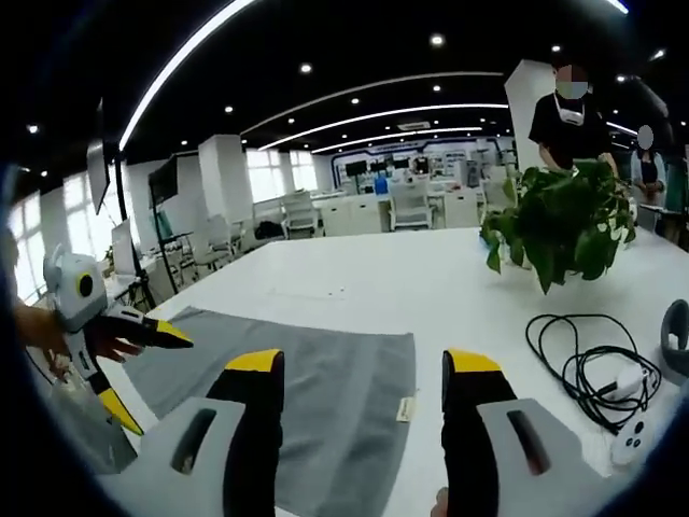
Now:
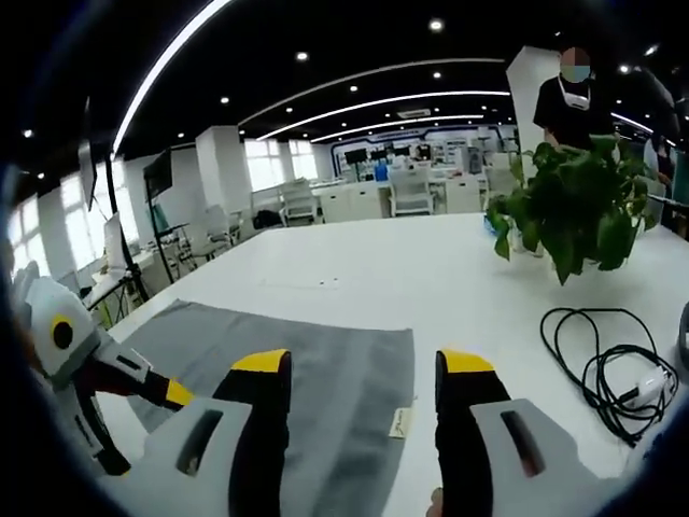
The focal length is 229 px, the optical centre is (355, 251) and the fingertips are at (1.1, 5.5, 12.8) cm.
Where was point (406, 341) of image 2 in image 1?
[408, 343]
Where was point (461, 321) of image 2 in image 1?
[456, 327]
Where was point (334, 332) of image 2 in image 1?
[344, 336]
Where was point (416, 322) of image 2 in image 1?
[416, 328]
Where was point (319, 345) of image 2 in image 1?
[332, 348]
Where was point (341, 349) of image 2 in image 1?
[351, 352]
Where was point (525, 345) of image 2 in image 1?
[512, 346]
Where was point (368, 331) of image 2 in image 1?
[374, 335]
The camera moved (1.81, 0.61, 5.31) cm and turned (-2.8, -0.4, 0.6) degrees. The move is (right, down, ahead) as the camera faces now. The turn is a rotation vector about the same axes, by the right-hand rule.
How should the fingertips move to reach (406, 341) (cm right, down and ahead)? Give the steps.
Match in image 1: (408, 343)
Lens distortion: too large to triangulate
Estimated depth ≈ 31.7 cm
Right of the camera ≈ 7.5 cm
Down from the camera ≈ 13.4 cm
Offset = (right, down, depth) - fingertips = (7.5, 13.4, 31.7) - (1.1, 5.5, 12.8) = (6.4, 7.9, 18.9) cm
Is that point where the fingertips would close? no
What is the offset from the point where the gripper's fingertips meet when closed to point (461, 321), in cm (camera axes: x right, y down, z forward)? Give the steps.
Match in image 1: (456, 327)
Lens distortion: too large to triangulate
Estimated depth ≈ 32.8 cm
Right of the camera ≈ 17.0 cm
Down from the camera ≈ 11.2 cm
Offset = (right, down, depth) - fingertips = (17.0, 11.2, 32.8) - (1.1, 5.5, 12.8) = (15.9, 5.7, 20.0) cm
Is that point where the fingertips would close? no
